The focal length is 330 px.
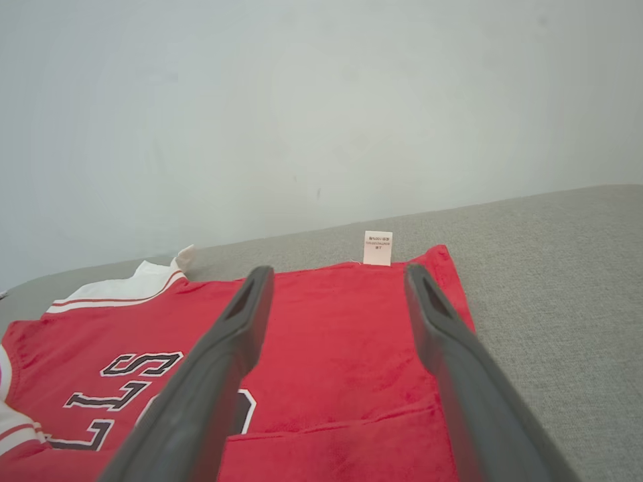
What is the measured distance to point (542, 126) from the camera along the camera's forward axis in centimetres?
49.9

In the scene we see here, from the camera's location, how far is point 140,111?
0.614 metres

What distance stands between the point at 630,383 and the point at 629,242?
6.59 inches

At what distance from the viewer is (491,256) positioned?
290 millimetres

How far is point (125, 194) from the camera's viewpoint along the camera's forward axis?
2.265 ft

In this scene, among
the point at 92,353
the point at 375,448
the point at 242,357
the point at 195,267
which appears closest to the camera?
the point at 242,357

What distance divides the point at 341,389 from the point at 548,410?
0.117 metres

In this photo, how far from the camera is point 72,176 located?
69.6cm

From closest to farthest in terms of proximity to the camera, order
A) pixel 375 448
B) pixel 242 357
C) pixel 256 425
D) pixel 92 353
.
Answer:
pixel 242 357 → pixel 375 448 → pixel 256 425 → pixel 92 353

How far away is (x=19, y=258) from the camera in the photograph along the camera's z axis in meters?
0.820

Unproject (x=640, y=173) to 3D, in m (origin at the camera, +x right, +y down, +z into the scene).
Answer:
(0.531, -0.115, 0.494)

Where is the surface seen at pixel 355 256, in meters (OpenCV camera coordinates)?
(0.037, 0.016, 0.352)

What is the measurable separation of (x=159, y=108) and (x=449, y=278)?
578 mm

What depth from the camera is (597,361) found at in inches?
6.82

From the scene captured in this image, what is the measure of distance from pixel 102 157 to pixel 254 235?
319 millimetres

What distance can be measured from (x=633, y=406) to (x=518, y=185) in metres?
0.469

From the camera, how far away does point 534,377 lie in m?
0.176

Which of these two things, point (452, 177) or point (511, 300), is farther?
point (452, 177)

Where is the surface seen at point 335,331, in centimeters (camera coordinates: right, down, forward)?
(1.1, 7.0, 24.8)

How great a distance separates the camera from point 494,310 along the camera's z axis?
229 millimetres

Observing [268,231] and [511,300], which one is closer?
[511,300]

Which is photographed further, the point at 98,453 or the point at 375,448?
the point at 98,453

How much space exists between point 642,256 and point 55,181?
941mm
